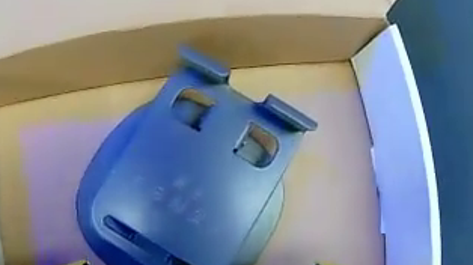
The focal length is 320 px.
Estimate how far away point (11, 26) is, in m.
0.092
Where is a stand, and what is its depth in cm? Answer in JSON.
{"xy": [183, 201], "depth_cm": 11.0}
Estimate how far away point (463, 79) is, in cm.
14.8
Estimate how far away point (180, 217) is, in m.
0.109
